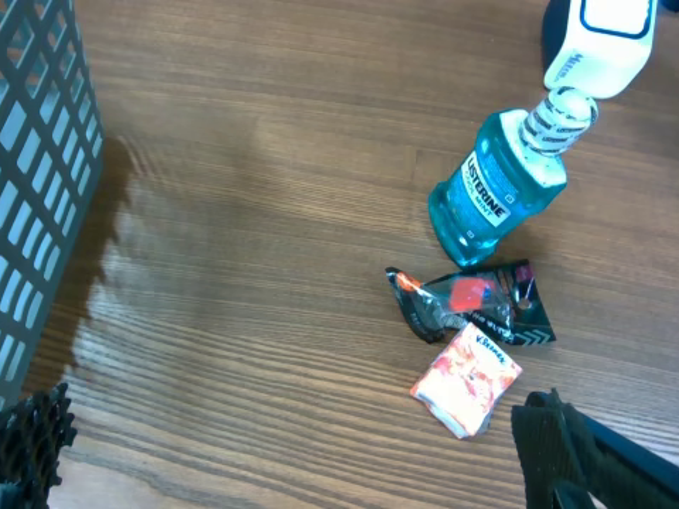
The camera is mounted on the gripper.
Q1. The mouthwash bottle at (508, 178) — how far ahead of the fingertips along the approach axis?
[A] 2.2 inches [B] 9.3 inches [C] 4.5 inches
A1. [B]

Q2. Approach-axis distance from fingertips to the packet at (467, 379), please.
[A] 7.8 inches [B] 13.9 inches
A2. [A]

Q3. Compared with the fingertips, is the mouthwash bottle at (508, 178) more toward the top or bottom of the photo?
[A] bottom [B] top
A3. [B]

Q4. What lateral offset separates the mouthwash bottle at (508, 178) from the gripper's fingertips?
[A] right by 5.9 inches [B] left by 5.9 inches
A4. [A]

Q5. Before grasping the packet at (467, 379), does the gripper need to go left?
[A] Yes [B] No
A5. [B]

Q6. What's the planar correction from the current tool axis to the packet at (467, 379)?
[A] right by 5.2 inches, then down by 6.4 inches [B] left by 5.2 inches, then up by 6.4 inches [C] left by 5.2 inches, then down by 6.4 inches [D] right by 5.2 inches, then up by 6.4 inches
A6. [A]

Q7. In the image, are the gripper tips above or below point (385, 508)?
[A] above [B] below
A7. [A]

